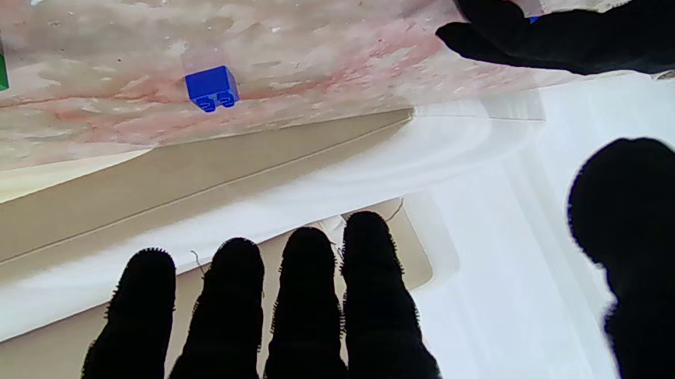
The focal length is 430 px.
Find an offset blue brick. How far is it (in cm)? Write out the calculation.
Pixel: (211, 83)
Edges: (189, 96), (235, 84)
Apparent span = √((235 − 189)² + (96 − 84)²) = 48 px
Physical span ≈ 3.5 cm
Depth = focal length × physical span ÷ apparent span = 430 × 3.5 ÷ 48 = 31.4 cm
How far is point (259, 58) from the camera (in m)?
0.314
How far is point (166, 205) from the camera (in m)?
0.467
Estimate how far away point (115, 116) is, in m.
0.361
